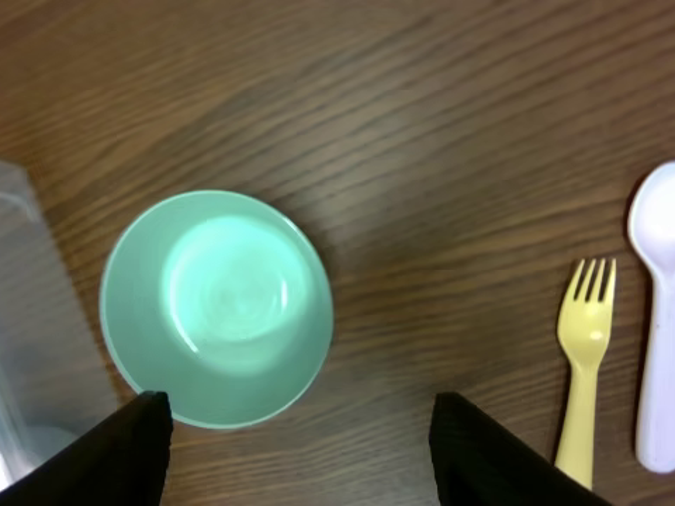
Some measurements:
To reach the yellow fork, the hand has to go right.
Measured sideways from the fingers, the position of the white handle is 7.5 in to the right.
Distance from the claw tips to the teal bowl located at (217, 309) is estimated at 7.3 in.
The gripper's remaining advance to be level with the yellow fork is 5.2 in.
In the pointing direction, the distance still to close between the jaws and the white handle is 4.2 in.
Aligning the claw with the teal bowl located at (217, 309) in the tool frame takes 1.8 in to the left and 3.0 in down.
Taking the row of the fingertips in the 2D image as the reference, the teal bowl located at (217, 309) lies above it.
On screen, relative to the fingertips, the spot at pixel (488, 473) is lower.
